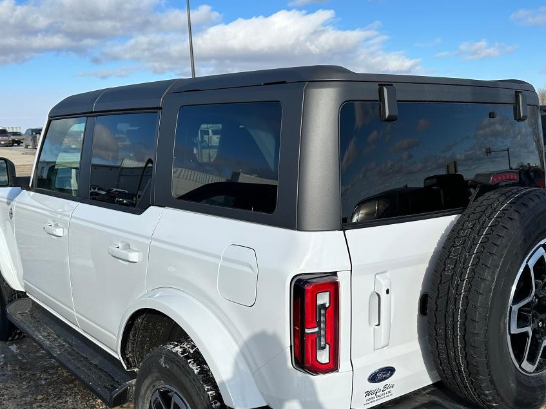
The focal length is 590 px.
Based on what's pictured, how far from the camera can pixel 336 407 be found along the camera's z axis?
2.14 m

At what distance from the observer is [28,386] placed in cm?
432

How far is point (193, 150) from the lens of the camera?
276 centimetres

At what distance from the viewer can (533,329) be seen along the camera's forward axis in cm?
244

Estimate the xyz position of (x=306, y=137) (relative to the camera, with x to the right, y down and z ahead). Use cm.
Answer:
(12, -24, 218)

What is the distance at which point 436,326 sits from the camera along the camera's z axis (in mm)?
2258

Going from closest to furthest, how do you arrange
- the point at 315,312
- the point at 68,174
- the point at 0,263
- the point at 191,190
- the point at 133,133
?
1. the point at 315,312
2. the point at 191,190
3. the point at 133,133
4. the point at 68,174
5. the point at 0,263

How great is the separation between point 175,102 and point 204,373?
1.31 meters

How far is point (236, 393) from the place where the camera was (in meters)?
2.24

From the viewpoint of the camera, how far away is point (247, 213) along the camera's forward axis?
2376mm

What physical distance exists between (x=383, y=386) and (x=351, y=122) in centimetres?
104

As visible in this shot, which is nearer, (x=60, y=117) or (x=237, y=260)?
(x=237, y=260)

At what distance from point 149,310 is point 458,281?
1.48 m

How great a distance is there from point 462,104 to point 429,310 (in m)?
0.98

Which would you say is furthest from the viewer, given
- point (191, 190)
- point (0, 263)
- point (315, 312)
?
point (0, 263)

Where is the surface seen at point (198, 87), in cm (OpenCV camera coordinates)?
(-34, -54, 280)

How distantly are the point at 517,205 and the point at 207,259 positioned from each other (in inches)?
49.5

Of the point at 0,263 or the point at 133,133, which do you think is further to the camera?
the point at 0,263

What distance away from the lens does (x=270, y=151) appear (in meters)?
2.33

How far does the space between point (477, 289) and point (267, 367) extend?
2.74 ft

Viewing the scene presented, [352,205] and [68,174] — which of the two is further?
[68,174]

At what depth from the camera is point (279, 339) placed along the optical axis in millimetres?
2115

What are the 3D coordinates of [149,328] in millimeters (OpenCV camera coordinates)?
(-629, 638, 3018)
